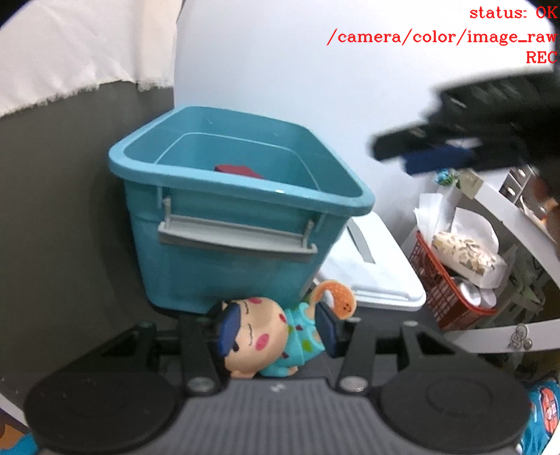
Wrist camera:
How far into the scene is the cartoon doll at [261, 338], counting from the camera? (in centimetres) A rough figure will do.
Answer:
18 cm
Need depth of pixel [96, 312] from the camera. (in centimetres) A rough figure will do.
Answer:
15 cm
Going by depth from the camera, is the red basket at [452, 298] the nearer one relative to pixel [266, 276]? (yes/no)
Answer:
no
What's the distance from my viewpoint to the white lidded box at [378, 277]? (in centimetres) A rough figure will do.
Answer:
34 cm
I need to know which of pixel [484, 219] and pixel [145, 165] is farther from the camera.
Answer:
pixel [484, 219]
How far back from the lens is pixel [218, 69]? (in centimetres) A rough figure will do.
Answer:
37 cm
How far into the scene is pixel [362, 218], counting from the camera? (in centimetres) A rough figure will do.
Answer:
48 cm
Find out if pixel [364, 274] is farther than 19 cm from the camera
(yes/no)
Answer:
yes
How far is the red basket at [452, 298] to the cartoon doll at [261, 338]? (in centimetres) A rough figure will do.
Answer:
34 cm
